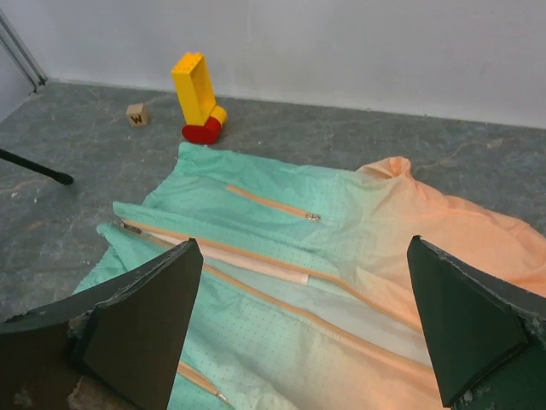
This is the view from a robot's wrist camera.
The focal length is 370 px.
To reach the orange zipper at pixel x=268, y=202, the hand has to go left.
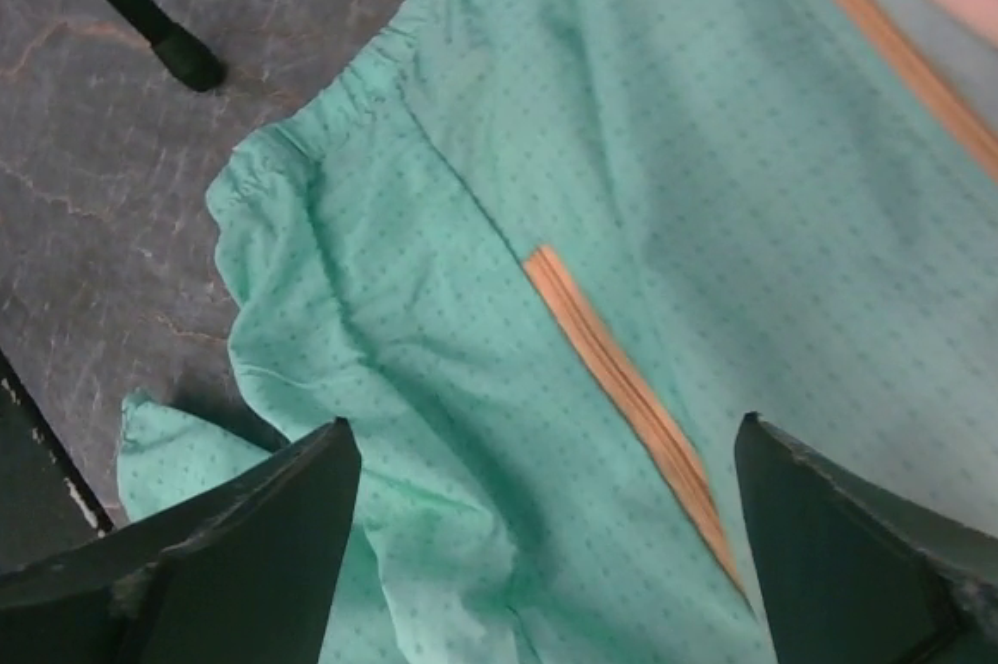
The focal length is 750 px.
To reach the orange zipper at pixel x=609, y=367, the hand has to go right.
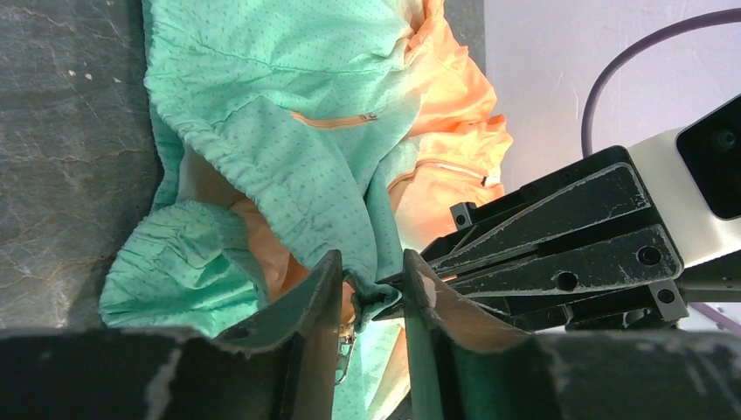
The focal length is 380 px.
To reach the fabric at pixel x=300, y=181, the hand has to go left.
